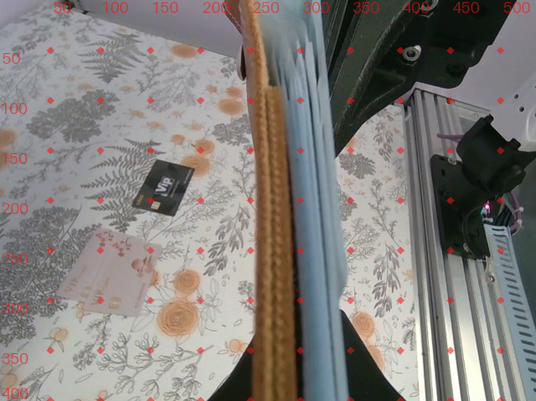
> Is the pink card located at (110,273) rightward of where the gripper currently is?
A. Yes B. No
B.
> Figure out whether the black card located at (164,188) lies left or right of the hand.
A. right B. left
B.
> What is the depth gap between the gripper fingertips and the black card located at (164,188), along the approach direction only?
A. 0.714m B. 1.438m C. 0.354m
C.
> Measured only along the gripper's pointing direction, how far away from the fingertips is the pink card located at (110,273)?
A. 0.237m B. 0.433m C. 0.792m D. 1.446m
A.
